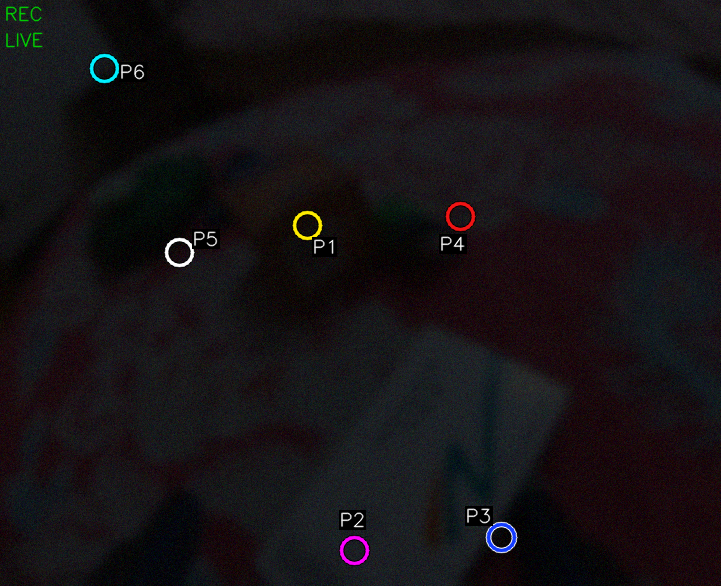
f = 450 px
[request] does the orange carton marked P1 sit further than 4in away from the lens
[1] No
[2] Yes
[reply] [2]
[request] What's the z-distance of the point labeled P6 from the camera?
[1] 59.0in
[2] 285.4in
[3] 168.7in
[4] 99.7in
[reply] [1]
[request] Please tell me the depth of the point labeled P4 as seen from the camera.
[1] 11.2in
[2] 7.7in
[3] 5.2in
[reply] [2]
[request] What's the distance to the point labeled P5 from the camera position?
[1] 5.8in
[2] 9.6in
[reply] [2]
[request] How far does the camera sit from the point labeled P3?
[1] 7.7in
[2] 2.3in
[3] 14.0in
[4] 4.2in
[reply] [4]
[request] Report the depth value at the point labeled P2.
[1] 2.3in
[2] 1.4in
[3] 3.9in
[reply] [3]
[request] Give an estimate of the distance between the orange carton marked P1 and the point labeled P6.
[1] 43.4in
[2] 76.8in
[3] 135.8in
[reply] [2]
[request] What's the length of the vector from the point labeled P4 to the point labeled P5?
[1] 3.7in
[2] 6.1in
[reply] [2]
